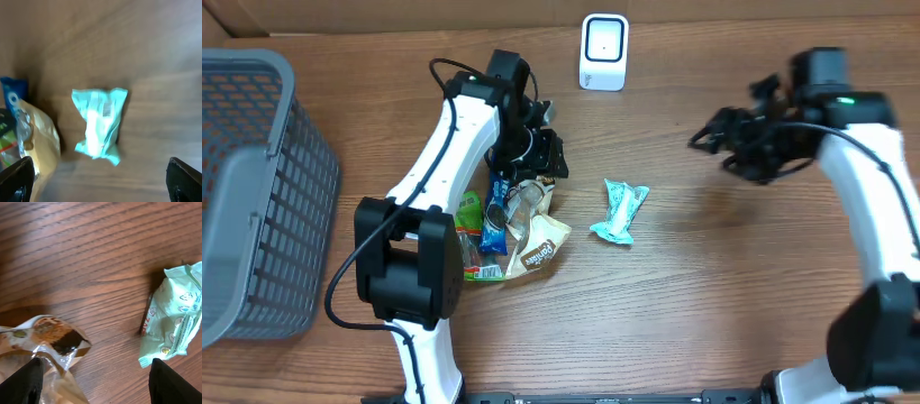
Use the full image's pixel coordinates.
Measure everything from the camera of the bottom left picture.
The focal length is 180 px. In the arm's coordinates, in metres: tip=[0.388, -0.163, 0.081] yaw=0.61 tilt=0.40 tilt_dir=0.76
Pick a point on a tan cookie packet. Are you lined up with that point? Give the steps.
Tan cookie packet: pixel (26, 347)
Spot straight below the gripper: (76, 339)
Offset right in the image ≈ -0.031 m
Offset up in the image ≈ -0.005 m
Image right, in the arm's axes = (cos(yaw), sin(yaw)) = (cos(0.61), sin(0.61)) = (0.820, 0.573)
Image up, in the arm's axes = (-sin(yaw), cos(yaw)) = (-0.573, 0.820)
Move = offset right · image right + offset up · image up = -0.031 · (0.820, 0.573) + (-0.005) · (-0.573, 0.820) = (-0.023, -0.022) m
Goal = tip + move = (0.388, -0.163) + (-0.023, -0.022) = (0.365, -0.185) m
Distance to move = √((-0.023)² + (-0.022)²) = 0.032 m
Lined up (within 0.02 m)? 0.032 ≥ 0.02, so no
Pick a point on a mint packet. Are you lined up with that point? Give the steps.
Mint packet: pixel (178, 314)
Spot straight below the gripper: (76, 339)
Offset right in the image ≈ 0.118 m
Offset up in the image ≈ -0.015 m (measured parallel to the ground, though from here the point appears above the landing spot)
Image right, in the arm's axes = (cos(yaw), sin(yaw)) = (cos(0.61), sin(0.61)) = (0.820, 0.573)
Image up, in the arm's axes = (-sin(yaw), cos(yaw)) = (-0.573, 0.820)
Move = offset right · image right + offset up · image up = 0.118 · (0.820, 0.573) + (-0.015) · (-0.573, 0.820) = (0.105, 0.055) m
Goal = tip + move = (0.388, -0.163) + (0.105, 0.055) = (0.493, -0.108) m
Distance to move = √(0.105² + 0.055²) = 0.119 m
Lined up (within 0.02 m)? 0.119 ≥ 0.02, so no
